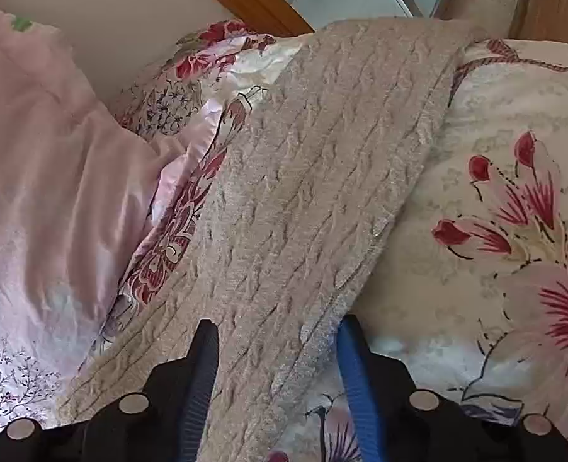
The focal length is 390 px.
| point <393, 202> vs point <447, 448> nearer camera | point <447, 448> |
| point <39, 106> depth estimate (mm) | 210 |
| point <12, 372> camera depth (mm) | 191 |
| estimated depth of point <323, 343> (mm) | 122 |
| point <307, 360> depth (mm) | 123 |
| point <407, 268> depth from viewpoint (mm) | 116 |
| true distance point <39, 106> to point <407, 268> (mm) | 239 |
